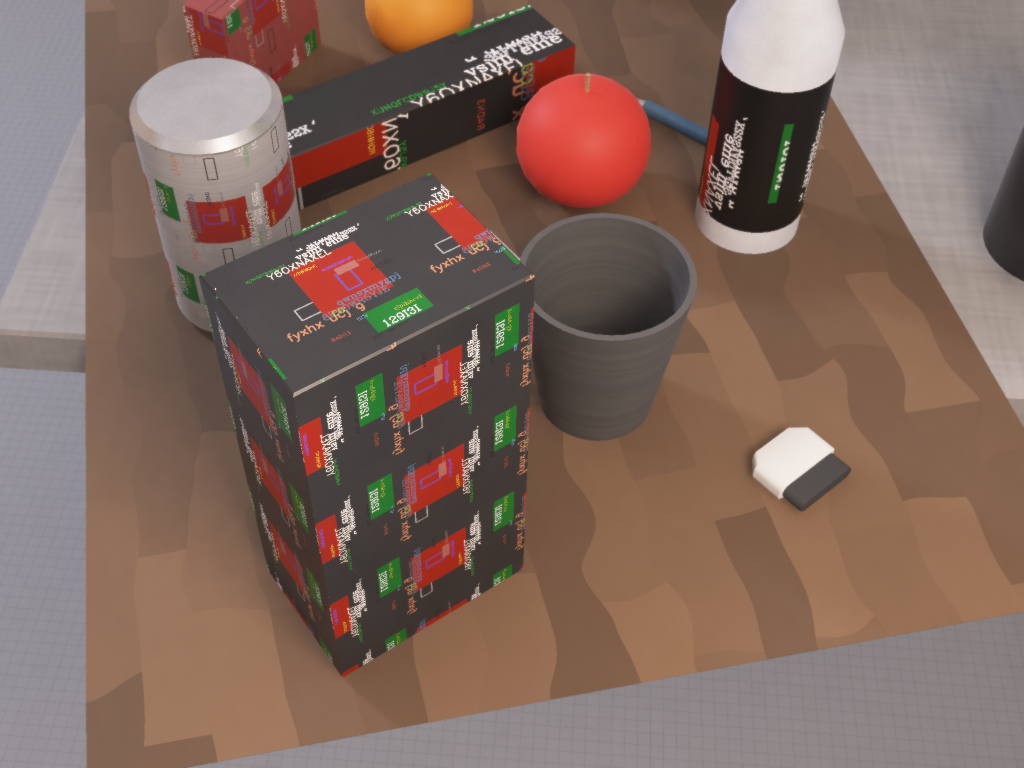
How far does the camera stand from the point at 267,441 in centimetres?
44.9

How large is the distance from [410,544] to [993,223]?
1.236 feet

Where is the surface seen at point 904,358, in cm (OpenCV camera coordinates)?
(19.2, -1.3, 64.5)

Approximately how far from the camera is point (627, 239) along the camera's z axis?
59.2 cm

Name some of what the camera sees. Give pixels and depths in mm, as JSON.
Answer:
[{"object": "box", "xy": [381, 412], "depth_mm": 425}, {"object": "cup", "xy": [605, 297], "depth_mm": 616}]

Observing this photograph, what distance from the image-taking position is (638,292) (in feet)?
1.990

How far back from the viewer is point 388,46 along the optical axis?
30.42 inches

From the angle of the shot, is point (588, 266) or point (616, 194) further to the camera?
point (616, 194)

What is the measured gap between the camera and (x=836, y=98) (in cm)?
77.7

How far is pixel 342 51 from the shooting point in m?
0.798

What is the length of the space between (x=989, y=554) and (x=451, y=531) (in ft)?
0.792

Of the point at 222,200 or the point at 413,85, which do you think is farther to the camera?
the point at 413,85

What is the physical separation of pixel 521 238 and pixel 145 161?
0.206 m

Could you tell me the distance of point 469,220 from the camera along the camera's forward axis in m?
0.443

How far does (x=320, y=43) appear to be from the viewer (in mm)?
800

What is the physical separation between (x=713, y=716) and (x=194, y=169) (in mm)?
875

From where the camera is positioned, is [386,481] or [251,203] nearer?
[386,481]

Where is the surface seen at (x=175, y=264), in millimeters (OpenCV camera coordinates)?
(-158, -56, 617)
